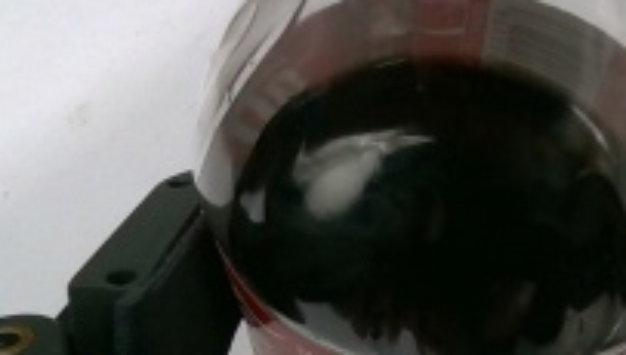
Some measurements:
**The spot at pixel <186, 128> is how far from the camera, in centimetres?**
26.4 cm

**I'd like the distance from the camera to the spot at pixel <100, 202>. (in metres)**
0.247 m

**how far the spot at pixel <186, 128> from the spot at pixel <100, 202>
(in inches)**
1.7 in

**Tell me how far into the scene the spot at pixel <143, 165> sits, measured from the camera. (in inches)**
10.1 in

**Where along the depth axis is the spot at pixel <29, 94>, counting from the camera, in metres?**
0.280 m

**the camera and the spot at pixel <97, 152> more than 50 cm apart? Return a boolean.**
False

